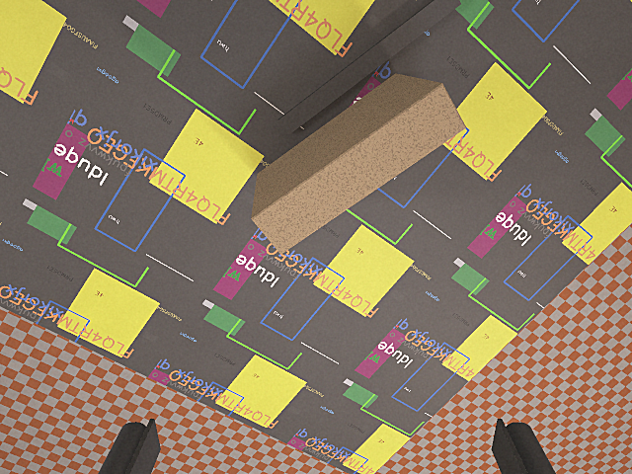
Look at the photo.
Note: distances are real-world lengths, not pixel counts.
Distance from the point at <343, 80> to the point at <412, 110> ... 102 mm
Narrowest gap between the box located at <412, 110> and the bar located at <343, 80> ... 11 mm
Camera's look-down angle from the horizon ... 67 deg
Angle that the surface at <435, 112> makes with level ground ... 0 deg
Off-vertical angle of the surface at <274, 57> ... 90 deg
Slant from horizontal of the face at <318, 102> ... 0 deg
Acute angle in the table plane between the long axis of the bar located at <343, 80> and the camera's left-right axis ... 36 deg
